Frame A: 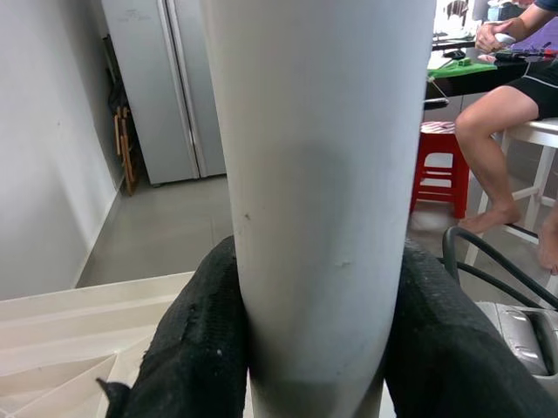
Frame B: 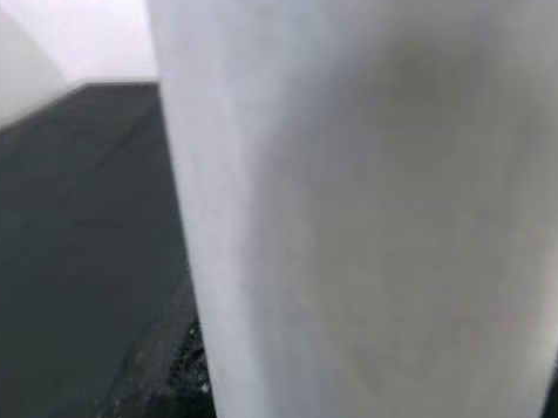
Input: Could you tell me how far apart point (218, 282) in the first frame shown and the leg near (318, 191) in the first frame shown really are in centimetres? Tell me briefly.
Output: approx 2.8 cm
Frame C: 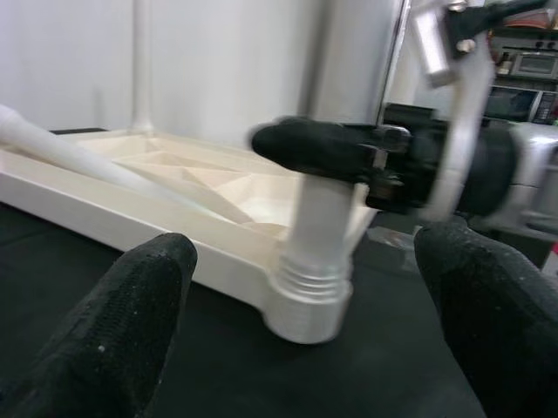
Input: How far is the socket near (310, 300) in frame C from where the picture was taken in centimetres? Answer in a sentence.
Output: Its depth is about 20.8 cm.
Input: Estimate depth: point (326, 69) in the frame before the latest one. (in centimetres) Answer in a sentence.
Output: I'd estimate 4.2 cm.
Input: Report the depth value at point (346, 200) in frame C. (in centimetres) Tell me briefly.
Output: About 19.1 cm.
